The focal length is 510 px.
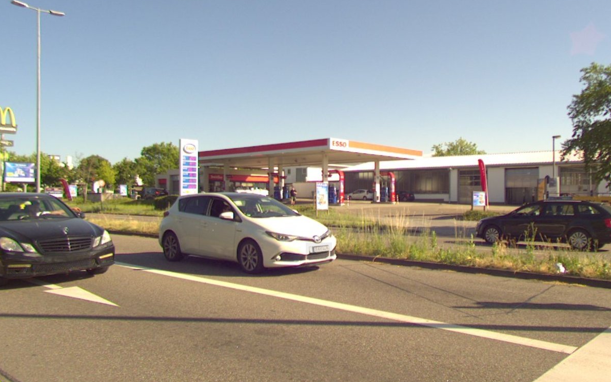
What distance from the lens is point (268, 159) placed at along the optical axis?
55023mm

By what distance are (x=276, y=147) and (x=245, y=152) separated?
15.7 ft

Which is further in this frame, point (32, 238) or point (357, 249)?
point (357, 249)

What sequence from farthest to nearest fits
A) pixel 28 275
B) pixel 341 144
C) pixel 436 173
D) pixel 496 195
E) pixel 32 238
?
1. pixel 436 173
2. pixel 496 195
3. pixel 341 144
4. pixel 28 275
5. pixel 32 238

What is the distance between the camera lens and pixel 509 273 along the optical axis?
28.2ft

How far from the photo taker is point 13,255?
8642mm

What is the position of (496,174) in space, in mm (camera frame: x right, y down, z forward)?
(22318, -1911, 58685)

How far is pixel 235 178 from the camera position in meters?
74.8

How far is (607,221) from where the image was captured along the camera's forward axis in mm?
14048

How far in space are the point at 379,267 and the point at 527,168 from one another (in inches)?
2042

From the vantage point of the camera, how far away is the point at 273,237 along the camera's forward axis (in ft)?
29.8

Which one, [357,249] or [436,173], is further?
[436,173]

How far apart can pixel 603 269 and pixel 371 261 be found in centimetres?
432

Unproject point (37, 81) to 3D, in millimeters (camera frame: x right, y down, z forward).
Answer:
(-13022, -5188, 25714)

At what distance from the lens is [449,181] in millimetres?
62794

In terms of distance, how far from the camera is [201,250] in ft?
33.7

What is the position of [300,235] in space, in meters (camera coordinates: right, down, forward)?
(-0.08, 0.77, 9.15)

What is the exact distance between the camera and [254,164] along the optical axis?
211 feet

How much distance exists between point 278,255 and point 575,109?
19971 millimetres

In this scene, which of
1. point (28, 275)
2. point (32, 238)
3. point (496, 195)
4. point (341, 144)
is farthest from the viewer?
point (496, 195)

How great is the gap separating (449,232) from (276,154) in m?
28.1

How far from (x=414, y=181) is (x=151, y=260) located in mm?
58113

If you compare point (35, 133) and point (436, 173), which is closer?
point (35, 133)
